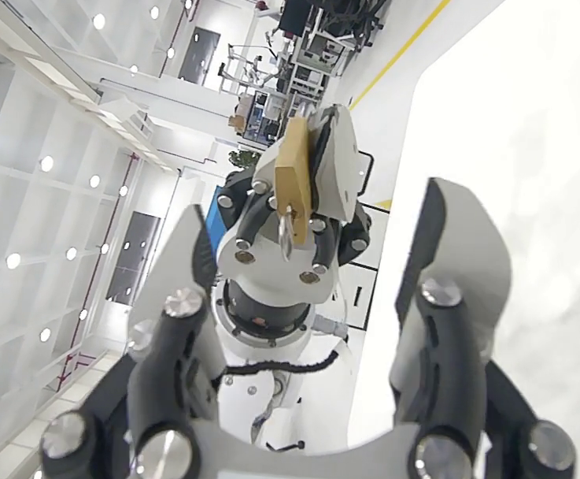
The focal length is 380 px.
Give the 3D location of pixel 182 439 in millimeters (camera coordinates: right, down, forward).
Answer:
(-17, 31, 61)

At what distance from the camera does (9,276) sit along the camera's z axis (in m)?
3.930

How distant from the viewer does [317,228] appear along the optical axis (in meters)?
0.182

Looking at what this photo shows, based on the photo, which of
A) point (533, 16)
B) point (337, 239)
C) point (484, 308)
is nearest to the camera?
point (484, 308)

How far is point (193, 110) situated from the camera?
14.317 ft

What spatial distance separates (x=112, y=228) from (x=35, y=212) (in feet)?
4.522

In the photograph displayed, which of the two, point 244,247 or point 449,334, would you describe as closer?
point 449,334

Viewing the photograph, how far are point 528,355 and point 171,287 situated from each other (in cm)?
29.5

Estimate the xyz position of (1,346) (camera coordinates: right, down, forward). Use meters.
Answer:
(-3.118, 1.159, 4.033)

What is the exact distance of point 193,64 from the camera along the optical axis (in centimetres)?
511.2

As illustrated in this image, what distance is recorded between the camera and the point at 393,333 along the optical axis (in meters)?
0.511

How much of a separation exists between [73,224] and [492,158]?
5541 mm

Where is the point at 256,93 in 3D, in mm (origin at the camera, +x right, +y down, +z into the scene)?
(-412, -1930, 4816)

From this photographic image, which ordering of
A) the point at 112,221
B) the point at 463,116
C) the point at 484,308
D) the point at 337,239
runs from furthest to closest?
the point at 112,221, the point at 463,116, the point at 337,239, the point at 484,308

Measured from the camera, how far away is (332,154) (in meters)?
0.153

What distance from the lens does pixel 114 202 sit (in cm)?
541.4

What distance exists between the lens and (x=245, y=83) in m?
4.862

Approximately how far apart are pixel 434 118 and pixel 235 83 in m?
4.957

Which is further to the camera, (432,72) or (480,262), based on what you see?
(432,72)

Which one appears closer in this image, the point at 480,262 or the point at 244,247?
the point at 480,262

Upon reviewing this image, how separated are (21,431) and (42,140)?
3559mm

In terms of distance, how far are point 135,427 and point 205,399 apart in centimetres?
1.7

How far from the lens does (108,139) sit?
516.1cm
